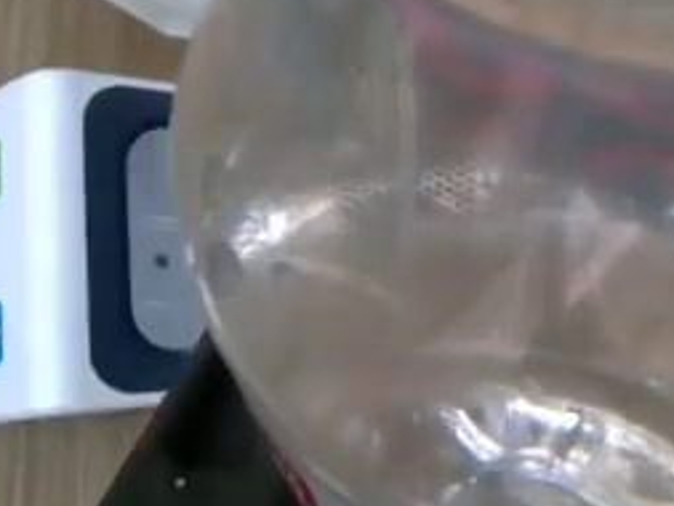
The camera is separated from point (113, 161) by 0.252 m.
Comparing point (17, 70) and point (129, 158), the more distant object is point (17, 70).
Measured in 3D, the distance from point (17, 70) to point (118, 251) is 0.087 m.
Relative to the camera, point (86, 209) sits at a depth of 0.247 m.
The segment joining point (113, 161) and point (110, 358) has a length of 0.054 m.
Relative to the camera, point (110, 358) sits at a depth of 0.241 m.
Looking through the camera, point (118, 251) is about 0.250 m away.
